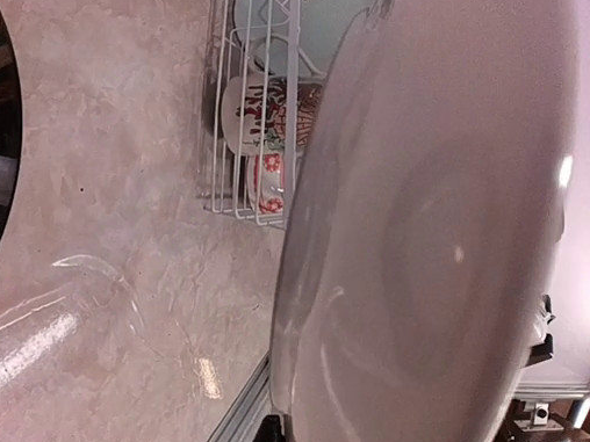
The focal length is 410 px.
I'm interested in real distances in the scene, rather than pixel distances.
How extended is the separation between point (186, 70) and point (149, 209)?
152mm

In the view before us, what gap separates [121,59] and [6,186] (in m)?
0.163

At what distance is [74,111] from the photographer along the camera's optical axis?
0.266 metres

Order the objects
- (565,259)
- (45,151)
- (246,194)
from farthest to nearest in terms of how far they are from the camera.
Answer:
(565,259) → (246,194) → (45,151)

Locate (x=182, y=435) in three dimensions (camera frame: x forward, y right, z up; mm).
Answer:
(410, -128, -242)

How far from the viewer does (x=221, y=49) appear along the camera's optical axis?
45.9 cm

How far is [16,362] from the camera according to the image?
0.722 ft

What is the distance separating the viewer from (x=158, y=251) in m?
0.376

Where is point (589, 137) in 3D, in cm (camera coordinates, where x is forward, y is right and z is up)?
(63.4, 56.2, 16.2)

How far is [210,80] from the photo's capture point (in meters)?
0.444

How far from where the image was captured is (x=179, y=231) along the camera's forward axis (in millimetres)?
410

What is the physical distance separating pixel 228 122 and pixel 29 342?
28.6cm

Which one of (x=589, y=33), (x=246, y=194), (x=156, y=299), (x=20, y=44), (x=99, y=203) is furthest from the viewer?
(x=589, y=33)

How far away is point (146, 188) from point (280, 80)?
17.2cm

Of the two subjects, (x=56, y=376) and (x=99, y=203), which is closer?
(x=56, y=376)

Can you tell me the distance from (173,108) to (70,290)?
0.204m

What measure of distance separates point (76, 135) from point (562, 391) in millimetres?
1087

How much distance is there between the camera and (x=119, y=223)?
32.3 centimetres

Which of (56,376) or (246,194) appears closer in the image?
(56,376)

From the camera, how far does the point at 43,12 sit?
22.1cm

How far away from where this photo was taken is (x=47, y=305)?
249 millimetres

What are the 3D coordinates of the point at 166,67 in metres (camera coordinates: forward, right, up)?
(0.367, -0.125, 0.148)

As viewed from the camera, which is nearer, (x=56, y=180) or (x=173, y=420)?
(x=56, y=180)
